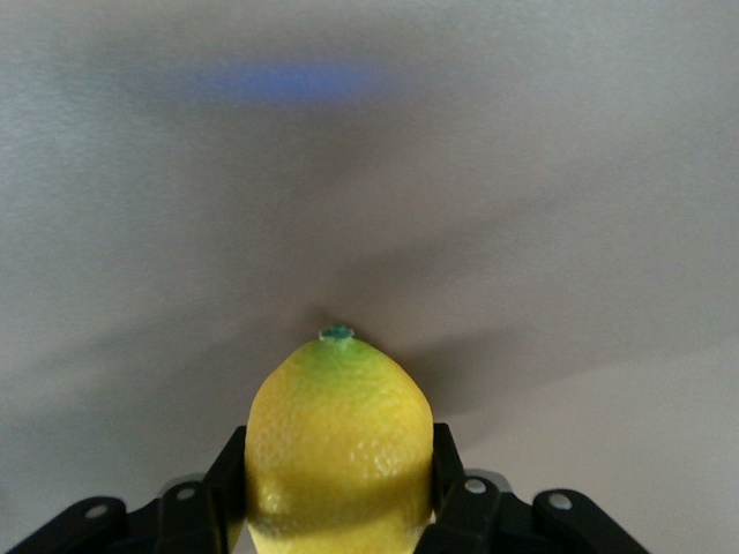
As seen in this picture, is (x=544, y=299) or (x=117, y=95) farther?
(x=544, y=299)

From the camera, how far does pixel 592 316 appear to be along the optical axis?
6.19 inches

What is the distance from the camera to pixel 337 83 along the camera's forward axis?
120 millimetres

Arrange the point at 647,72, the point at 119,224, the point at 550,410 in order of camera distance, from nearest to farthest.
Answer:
the point at 647,72
the point at 119,224
the point at 550,410

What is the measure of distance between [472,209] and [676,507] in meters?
0.187

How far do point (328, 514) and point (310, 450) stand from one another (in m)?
0.016

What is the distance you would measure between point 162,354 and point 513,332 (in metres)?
0.129

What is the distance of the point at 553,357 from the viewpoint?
6.53 inches

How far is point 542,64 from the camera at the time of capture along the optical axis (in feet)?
0.387

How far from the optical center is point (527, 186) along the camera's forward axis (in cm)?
13.4

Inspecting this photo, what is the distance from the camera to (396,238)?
142mm

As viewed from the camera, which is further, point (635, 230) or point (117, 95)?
point (635, 230)

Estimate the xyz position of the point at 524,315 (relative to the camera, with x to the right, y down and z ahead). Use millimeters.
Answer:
(54, 13, 157)

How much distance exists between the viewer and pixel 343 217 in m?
0.139

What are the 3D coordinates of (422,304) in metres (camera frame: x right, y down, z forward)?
(0.017, 0.009, 0.154)

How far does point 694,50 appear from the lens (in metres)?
0.116

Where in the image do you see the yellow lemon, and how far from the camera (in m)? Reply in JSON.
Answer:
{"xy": [337, 428], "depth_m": 0.121}

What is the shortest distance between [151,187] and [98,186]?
0.053ft
